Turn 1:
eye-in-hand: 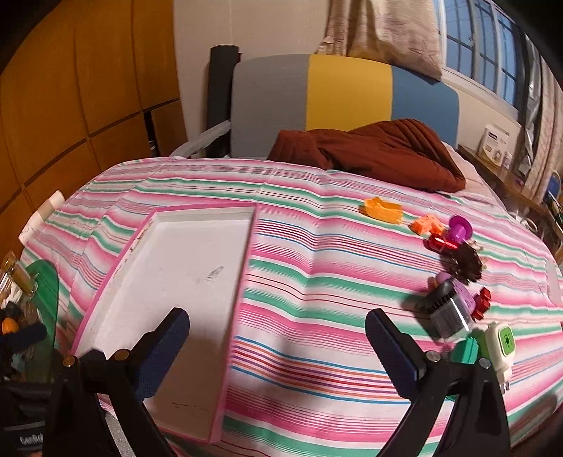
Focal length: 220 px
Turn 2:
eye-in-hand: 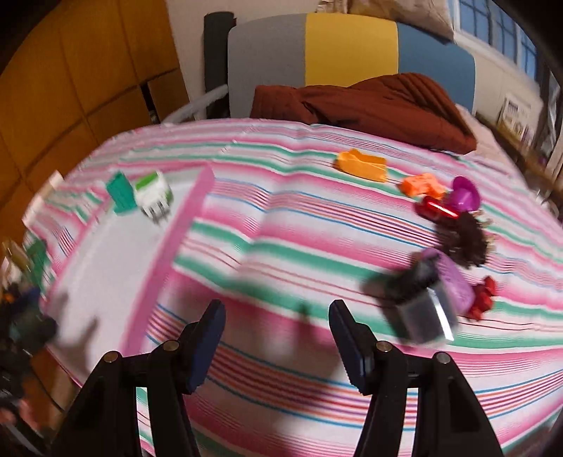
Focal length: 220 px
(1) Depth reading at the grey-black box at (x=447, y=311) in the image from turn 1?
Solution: 16.4 centimetres
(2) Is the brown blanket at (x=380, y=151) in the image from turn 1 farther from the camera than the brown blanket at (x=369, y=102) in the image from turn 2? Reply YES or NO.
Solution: YES
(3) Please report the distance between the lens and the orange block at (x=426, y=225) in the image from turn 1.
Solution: 29.4 centimetres
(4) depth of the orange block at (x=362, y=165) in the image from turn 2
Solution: 24.8 centimetres
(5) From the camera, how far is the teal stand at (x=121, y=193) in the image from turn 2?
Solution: 25.1 centimetres
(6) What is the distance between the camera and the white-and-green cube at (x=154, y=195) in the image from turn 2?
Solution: 22.4 centimetres
